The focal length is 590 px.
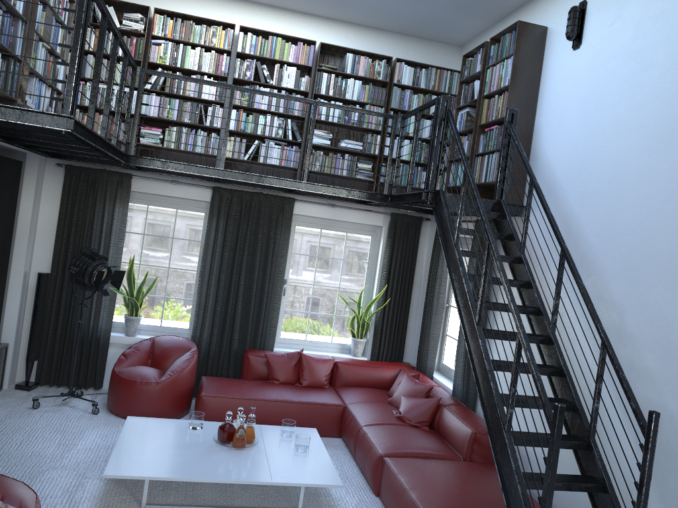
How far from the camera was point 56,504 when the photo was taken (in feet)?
12.9

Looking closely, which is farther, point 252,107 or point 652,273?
point 252,107

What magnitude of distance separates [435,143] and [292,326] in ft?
10.2

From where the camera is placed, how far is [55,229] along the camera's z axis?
6.31m

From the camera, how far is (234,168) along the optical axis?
6.68m

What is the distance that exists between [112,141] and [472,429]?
3.87 meters

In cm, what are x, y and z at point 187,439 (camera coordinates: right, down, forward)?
(-122, 169, 473)

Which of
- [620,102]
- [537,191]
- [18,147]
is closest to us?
[620,102]

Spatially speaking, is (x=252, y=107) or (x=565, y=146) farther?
(x=252, y=107)

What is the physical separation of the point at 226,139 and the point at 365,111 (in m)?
1.44

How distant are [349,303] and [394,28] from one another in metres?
3.33

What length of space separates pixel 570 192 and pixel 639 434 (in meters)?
1.85

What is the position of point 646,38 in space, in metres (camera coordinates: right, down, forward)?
(2.08, -1.30, 3.97)

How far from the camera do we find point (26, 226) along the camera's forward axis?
602 cm

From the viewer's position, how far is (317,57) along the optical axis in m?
6.62

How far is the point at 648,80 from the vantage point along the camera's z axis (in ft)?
12.8

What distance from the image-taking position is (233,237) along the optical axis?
6.63 m

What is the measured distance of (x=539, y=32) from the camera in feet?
17.2

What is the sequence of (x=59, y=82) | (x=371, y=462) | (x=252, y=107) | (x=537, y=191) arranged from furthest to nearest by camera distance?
1. (x=252, y=107)
2. (x=371, y=462)
3. (x=537, y=191)
4. (x=59, y=82)

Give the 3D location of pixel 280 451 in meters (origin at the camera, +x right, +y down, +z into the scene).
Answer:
(-0.47, 1.79, 4.74)

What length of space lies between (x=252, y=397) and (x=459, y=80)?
427 centimetres

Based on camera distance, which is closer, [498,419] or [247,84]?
[498,419]

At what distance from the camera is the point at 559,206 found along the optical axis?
185 inches
